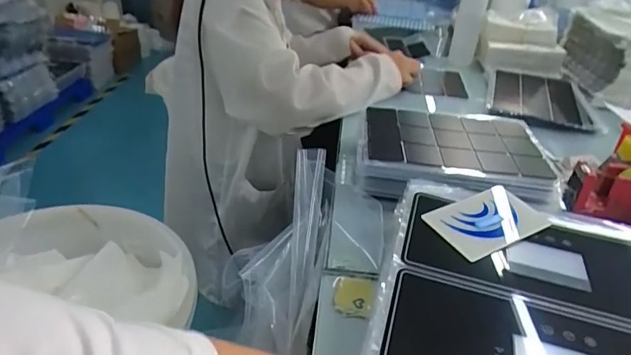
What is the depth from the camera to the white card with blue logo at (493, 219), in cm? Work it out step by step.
Edges: (421, 216), (550, 224)
Actual size parallel to the image plane ~ 14.7 cm
Size in the image = sqrt((550 - 421)**2 + (224 - 216)**2) = 129 px
Focal length ~ 450 px
Distance from the camera = focal length * actual size / size in the image = 450 * 14.7 / 129 = 51.3 cm
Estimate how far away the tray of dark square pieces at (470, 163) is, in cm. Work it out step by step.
Edges: (357, 153), (555, 171)
Actual size parallel to the image plane ~ 29.6 cm
Size in the image = sqrt((555 - 357)**2 + (171 - 153)**2) = 199 px
Distance from the camera = focal length * actual size / size in the image = 450 * 29.6 / 199 = 66.9 cm
